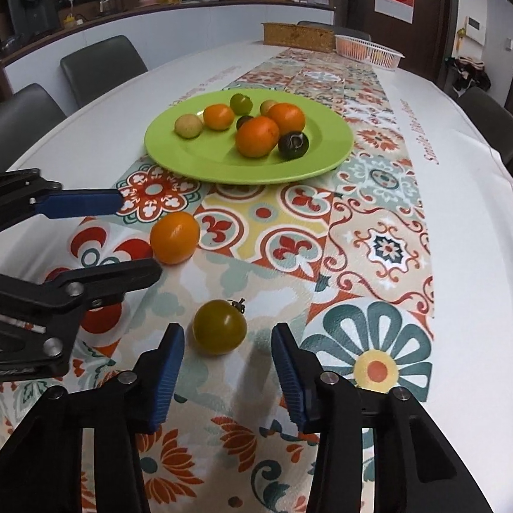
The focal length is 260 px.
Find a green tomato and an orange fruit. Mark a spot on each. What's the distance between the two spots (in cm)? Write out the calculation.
Green tomato: pixel (220, 323), depth ≈ 11.9 cm
Orange fruit: pixel (174, 234), depth ≈ 15.0 cm
Gap in the image plane ≈ 5.4 cm
Depth gap = 15.0 − 11.9 = 3.1 cm
Straight-line distance = √(gap in the image plane² + depth gap²) = √(5.4² + 3.1²) = 6.2 cm
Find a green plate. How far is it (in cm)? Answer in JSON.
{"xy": [206, 157], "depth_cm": 22.4}
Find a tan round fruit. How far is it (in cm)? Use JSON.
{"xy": [188, 126], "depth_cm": 23.3}
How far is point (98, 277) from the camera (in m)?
0.103
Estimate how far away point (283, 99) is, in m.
0.279
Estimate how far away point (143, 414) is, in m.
0.064
